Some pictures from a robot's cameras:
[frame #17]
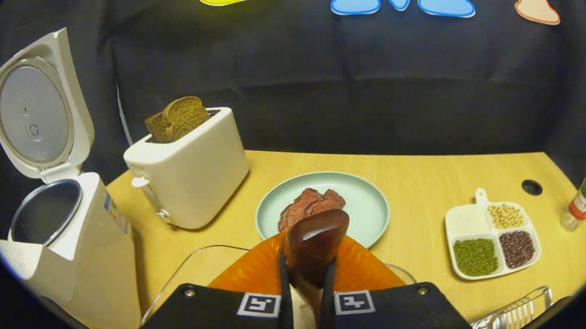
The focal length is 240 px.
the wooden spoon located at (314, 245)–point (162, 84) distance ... 29 in
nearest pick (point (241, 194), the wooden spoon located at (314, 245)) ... The wooden spoon located at (314, 245)
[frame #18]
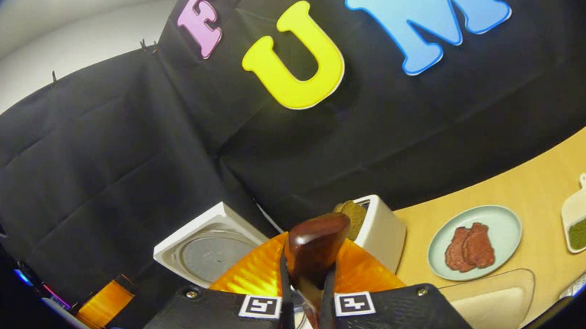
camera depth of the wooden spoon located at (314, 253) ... 4 in
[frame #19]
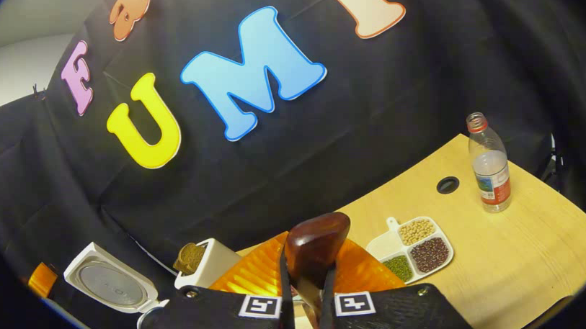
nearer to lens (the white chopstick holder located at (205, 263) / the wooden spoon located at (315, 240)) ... The wooden spoon
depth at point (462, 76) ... 19 in
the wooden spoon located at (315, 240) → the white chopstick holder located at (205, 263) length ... 22 in
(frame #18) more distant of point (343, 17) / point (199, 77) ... Point (199, 77)
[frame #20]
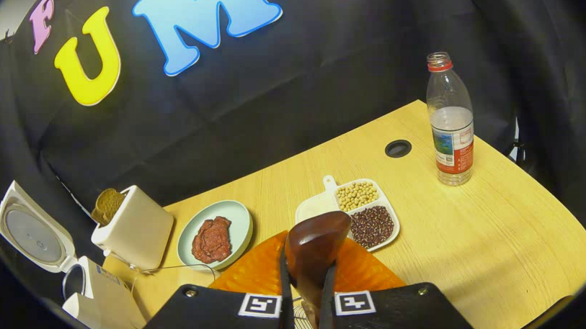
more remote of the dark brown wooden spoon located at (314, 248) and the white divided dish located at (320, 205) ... The white divided dish
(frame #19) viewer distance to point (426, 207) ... 17 in
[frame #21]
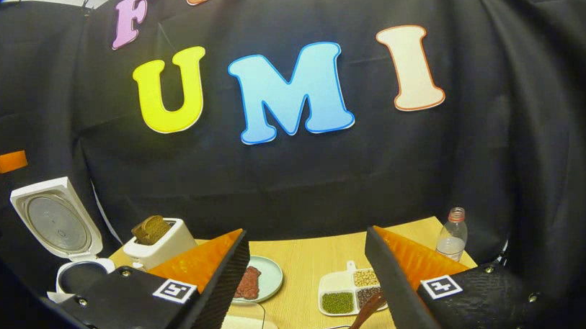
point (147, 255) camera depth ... 17 in
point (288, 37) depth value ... 24 in
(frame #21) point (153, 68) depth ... 26 in
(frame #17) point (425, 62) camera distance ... 16 in
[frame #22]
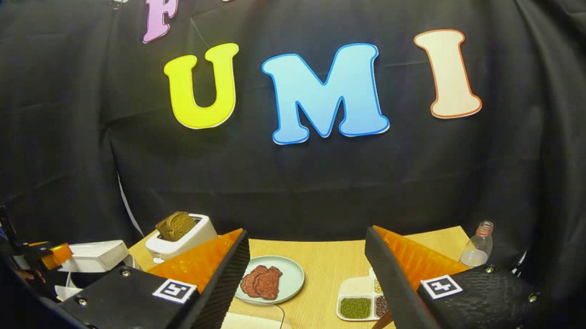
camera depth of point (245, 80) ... 27 in
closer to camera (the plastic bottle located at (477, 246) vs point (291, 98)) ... The plastic bottle located at (477, 246)
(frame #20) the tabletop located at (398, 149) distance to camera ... 16 in
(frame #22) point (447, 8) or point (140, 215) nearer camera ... Point (447, 8)
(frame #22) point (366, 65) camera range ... 23 in
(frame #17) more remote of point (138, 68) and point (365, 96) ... Point (138, 68)
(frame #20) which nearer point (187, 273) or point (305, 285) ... Point (305, 285)
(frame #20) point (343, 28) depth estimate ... 18 in
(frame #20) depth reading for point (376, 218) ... 13 in
